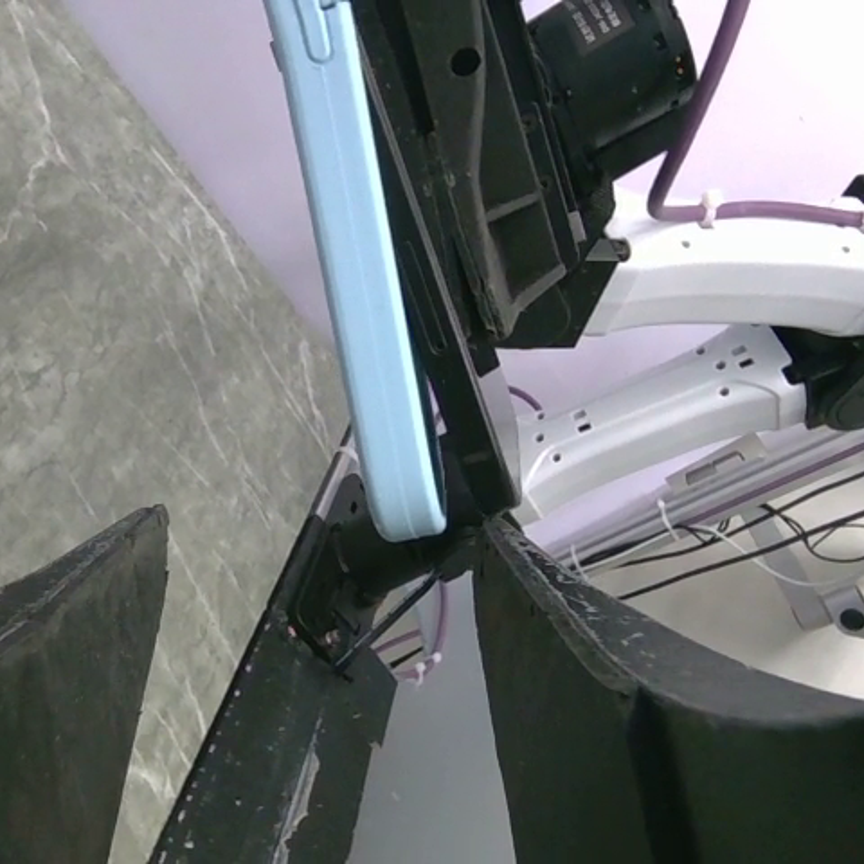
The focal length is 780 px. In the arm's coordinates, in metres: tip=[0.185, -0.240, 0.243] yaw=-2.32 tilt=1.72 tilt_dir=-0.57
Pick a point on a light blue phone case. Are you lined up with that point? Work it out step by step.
Light blue phone case: pixel (393, 467)
Spot straight below the gripper: (319, 527)
Error right in the picture ≈ -0.006 m (measured in the arm's xy plane; from this camera angle, the point appears right of the landing spot)
Error up in the picture ≈ -0.004 m
Picture right, in the arm's axes = (cos(yaw), sin(yaw)) = (cos(-2.32), sin(-2.32)) = (-0.681, -0.732)
Picture up, in the arm's axes = (-sin(yaw), cos(yaw)) = (0.732, -0.681)
Move = error right × picture right + error up × picture up = -0.006 × (-0.681, -0.732) + (-0.004) × (0.732, -0.681) = (0.001, 0.007) m
Target = tip + move = (0.185, -0.240) + (0.001, 0.007) = (0.186, -0.233) m
Length of the move = √(0.001² + 0.007²) = 0.007 m
Lined up (within 0.02 m)? 0.007 < 0.02, so yes
